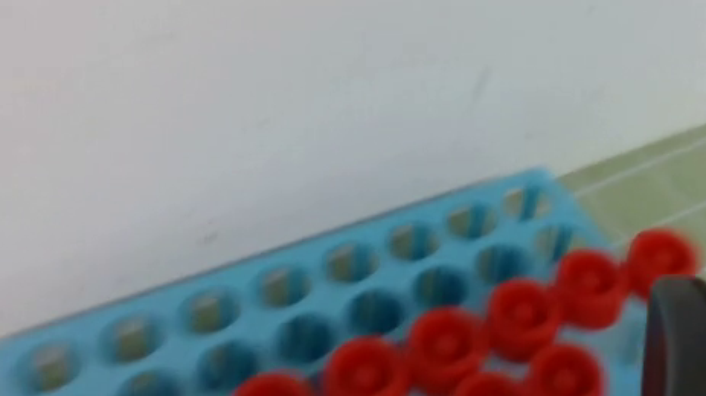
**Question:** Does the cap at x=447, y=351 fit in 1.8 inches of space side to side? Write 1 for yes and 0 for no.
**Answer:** 1

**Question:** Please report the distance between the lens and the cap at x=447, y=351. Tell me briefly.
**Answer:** The cap at x=447, y=351 sits about 12.3 inches away.

